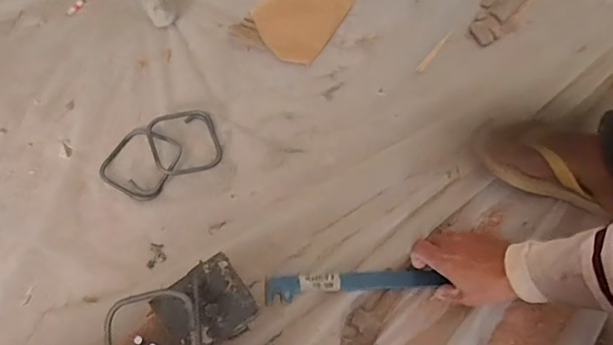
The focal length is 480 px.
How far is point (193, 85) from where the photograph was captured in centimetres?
73.6

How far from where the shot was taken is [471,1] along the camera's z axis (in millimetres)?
849

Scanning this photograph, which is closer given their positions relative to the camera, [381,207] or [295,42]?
[381,207]

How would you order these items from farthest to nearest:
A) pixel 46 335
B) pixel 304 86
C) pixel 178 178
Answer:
pixel 304 86 → pixel 178 178 → pixel 46 335

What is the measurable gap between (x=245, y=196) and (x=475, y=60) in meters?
0.44

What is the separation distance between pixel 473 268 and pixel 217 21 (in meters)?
0.54

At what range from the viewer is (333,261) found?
0.64 meters

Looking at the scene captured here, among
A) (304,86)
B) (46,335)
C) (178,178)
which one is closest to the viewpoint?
(46,335)

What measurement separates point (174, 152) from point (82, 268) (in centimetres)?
19.6

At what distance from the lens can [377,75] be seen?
29.74 inches

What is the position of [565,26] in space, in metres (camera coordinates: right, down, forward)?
(0.432, -0.244, 0.824)

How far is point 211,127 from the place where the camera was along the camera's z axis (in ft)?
2.31

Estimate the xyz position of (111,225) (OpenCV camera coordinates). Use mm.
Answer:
(-266, 72, 640)

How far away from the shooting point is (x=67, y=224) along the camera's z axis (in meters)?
0.64

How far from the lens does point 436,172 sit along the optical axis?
694mm

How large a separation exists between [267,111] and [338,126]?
0.360 ft

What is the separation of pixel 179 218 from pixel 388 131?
0.33 metres

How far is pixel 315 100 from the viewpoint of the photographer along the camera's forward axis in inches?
29.00

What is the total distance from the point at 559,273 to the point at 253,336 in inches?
13.54

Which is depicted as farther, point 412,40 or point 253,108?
point 412,40

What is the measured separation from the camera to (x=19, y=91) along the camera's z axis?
2.324 ft

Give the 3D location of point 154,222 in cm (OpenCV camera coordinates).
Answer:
(-20.8, 6.8, 64.2)
